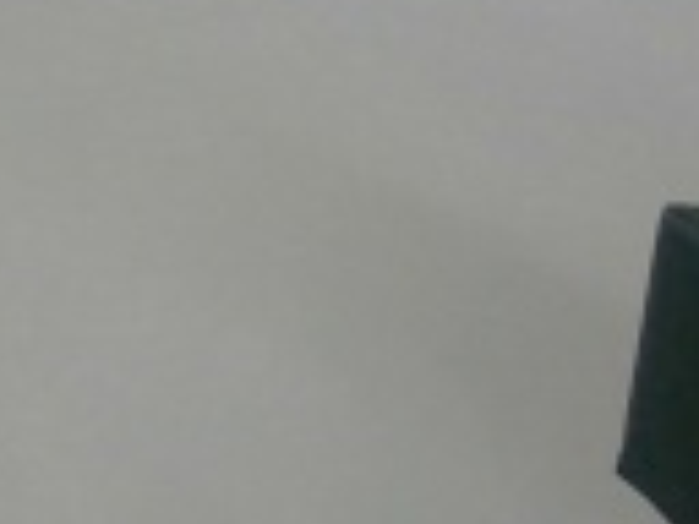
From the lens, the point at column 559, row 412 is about 0.218 meters away.
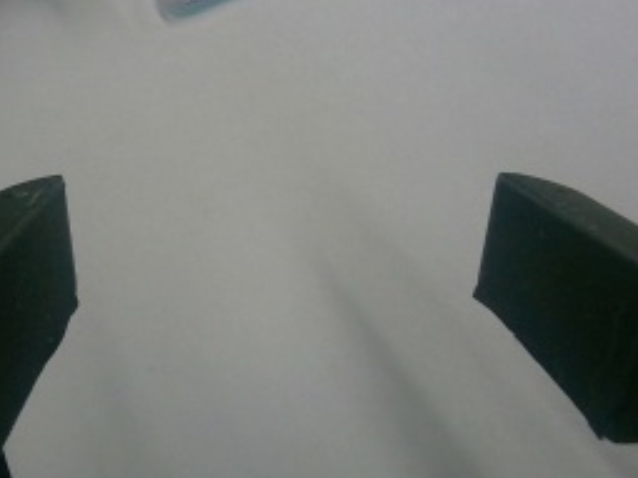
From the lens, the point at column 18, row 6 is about 0.292 meters away.
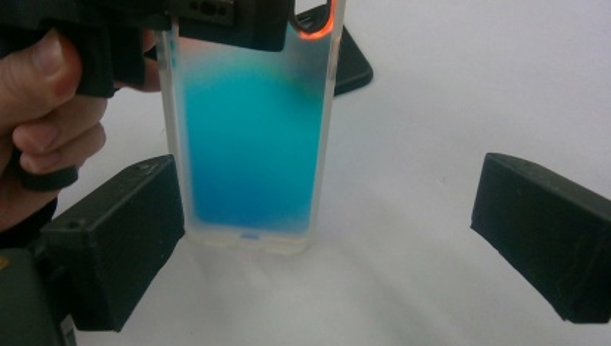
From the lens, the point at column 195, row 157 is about 0.159 meters away.
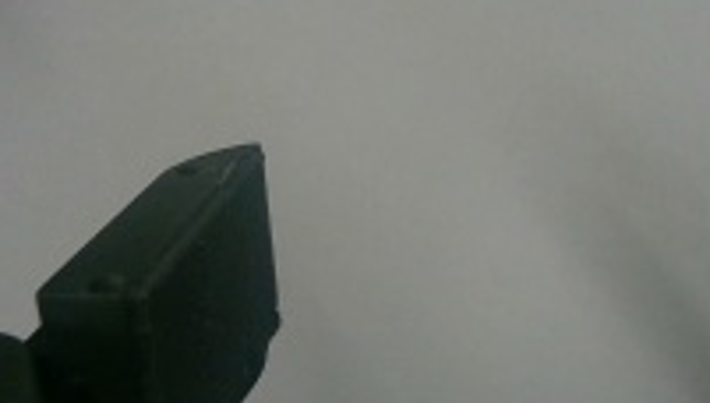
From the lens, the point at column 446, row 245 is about 0.171 meters away.
